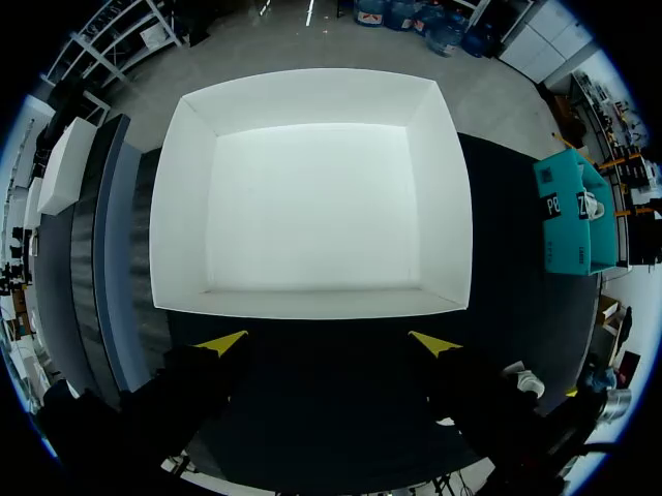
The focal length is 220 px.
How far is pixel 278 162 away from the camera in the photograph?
347 mm

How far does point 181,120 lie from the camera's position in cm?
22.5

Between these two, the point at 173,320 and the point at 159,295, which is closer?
the point at 159,295

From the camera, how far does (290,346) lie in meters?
0.35

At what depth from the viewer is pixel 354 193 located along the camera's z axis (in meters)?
0.35

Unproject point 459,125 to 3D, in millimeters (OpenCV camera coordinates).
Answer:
(276, -270, 342)

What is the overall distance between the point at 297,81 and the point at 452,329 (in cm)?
48.8

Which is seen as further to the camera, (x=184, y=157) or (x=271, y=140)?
(x=271, y=140)

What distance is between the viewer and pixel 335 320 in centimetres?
34.9

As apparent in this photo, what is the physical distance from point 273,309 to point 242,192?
0.22m

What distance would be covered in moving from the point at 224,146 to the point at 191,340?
0.38 metres

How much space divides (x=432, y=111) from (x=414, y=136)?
0.08 meters

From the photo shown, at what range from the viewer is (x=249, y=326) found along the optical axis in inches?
13.66

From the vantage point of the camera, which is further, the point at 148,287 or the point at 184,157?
the point at 148,287

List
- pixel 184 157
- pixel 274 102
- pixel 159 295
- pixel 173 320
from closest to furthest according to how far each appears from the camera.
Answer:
pixel 159 295
pixel 184 157
pixel 274 102
pixel 173 320

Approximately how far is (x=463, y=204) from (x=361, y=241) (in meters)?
0.17

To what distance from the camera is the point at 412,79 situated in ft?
0.69

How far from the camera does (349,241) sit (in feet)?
1.14

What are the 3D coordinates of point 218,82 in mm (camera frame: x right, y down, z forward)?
(-199, -309, 265)

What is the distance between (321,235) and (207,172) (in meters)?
0.24

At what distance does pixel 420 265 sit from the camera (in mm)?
345

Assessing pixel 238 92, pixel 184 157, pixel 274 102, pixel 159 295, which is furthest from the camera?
pixel 274 102

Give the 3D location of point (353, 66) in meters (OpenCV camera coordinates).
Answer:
(0.042, -0.327, 0.277)
